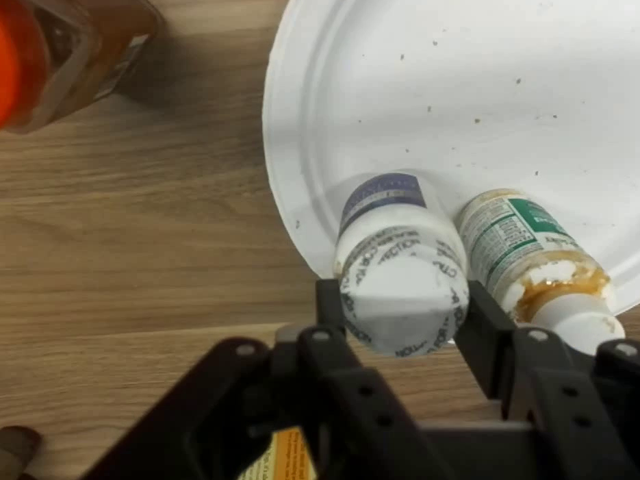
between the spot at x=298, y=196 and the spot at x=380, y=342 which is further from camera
the spot at x=298, y=196
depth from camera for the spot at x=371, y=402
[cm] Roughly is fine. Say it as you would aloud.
nine centimetres
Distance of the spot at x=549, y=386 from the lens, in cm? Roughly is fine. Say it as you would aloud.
ten centimetres
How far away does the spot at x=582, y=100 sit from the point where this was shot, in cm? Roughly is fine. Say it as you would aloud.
twenty-two centimetres
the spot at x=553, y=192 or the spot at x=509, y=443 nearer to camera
the spot at x=509, y=443
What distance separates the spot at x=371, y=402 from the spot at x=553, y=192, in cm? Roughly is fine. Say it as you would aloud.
nineteen centimetres
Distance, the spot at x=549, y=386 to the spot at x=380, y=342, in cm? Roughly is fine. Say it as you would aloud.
seven centimetres
